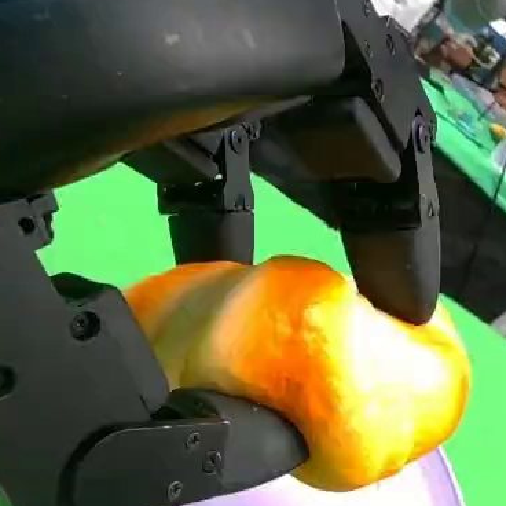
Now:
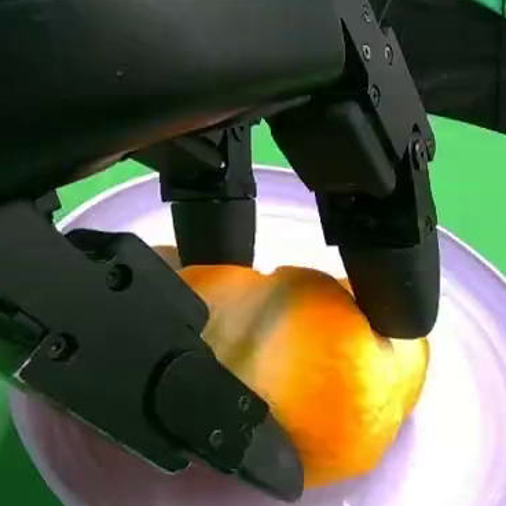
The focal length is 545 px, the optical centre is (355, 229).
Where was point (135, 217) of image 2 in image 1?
hidden
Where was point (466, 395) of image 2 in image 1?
out of view
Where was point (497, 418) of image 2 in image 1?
out of view
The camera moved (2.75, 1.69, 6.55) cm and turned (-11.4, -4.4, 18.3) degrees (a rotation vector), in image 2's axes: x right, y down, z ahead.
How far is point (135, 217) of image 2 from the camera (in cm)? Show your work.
Match in image 1: hidden, so can't triangulate
Depth ≈ 21.7 cm
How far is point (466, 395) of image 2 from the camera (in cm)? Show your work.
Match in image 1: out of view, so can't triangulate
Depth ≈ 21.1 cm
